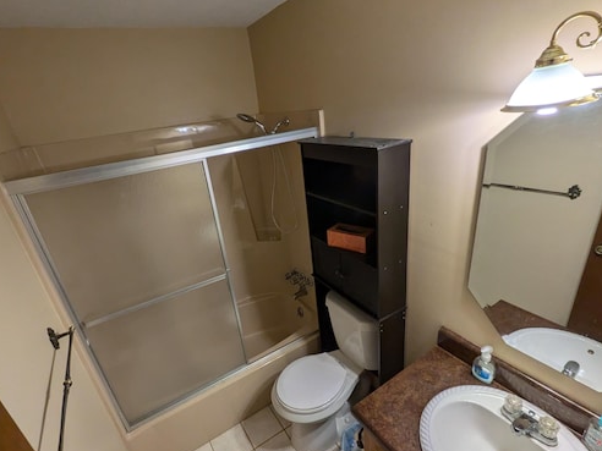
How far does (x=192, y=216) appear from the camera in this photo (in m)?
2.00

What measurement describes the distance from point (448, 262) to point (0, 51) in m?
2.30

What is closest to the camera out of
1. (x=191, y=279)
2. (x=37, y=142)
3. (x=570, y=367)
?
(x=570, y=367)

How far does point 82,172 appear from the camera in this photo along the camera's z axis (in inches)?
46.4

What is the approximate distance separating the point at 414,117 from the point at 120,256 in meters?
1.79

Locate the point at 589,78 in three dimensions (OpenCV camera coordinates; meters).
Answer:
(0.73, -0.37, 0.84)

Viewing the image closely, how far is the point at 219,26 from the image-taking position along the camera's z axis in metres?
1.92

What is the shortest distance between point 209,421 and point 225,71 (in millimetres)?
2239

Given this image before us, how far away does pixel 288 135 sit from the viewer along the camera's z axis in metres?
1.63

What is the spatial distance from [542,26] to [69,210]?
2.11 meters

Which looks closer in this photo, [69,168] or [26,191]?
[26,191]

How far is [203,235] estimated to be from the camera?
201cm

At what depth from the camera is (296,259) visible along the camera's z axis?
7.86 ft

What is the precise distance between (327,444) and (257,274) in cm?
127

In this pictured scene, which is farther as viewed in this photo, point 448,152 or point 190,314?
point 190,314

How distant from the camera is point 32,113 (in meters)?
1.56

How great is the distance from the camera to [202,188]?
189 centimetres

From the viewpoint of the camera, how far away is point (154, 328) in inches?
78.5

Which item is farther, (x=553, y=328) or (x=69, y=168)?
(x=69, y=168)

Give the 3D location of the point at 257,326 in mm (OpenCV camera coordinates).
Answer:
(-383, 878, 2594)

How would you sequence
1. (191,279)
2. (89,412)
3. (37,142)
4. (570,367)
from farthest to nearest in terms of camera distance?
(191,279), (37,142), (89,412), (570,367)

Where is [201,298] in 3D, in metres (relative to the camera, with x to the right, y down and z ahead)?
(-0.70, 0.51, 2.08)

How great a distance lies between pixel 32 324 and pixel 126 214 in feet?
3.05
